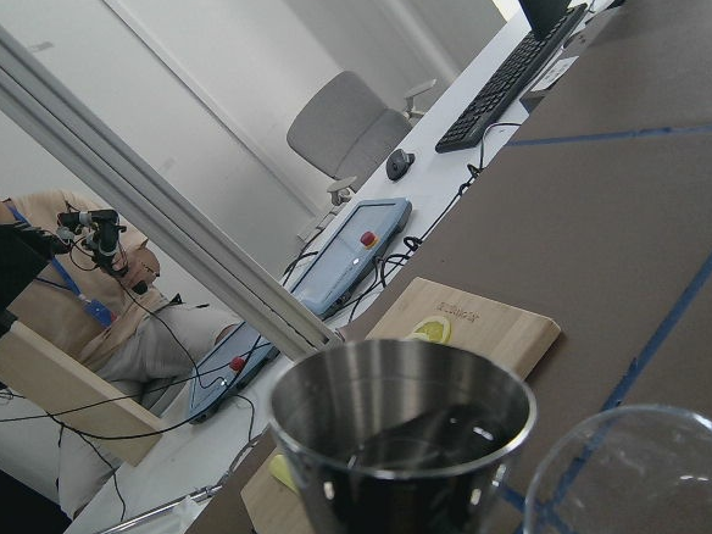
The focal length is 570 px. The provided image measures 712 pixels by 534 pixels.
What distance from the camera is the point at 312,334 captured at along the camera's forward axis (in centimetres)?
71.6

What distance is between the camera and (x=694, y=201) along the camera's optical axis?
0.491 m

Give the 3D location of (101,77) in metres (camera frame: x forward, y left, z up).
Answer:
(2.320, 1.051, 0.784)

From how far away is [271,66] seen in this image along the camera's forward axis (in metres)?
2.626

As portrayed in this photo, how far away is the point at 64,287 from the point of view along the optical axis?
1598mm

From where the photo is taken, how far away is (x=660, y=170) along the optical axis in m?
0.550

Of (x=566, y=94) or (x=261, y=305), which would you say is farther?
(x=566, y=94)

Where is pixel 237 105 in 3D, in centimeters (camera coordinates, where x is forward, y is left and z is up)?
(257.4, 54.2, 73.7)

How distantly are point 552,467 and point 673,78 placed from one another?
61.3cm

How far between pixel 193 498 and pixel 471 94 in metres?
1.097

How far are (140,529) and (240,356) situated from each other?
0.355 m

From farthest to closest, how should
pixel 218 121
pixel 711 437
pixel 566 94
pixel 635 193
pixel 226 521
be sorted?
pixel 218 121 → pixel 566 94 → pixel 226 521 → pixel 635 193 → pixel 711 437

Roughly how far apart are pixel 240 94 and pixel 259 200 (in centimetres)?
48.7

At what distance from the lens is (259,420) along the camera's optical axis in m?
1.007

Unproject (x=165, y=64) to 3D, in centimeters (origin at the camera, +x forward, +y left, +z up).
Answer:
(241.7, 81.9, 87.2)

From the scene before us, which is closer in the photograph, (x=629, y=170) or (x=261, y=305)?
(x=629, y=170)

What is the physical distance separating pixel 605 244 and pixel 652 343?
133 millimetres

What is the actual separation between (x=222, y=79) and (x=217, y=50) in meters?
0.127

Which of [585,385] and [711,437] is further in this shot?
[585,385]

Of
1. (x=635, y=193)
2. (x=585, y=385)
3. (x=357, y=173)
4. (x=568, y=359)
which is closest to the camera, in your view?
(x=585, y=385)

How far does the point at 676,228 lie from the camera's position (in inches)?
19.08

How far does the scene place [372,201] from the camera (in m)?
1.262

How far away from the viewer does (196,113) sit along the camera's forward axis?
250.1 centimetres
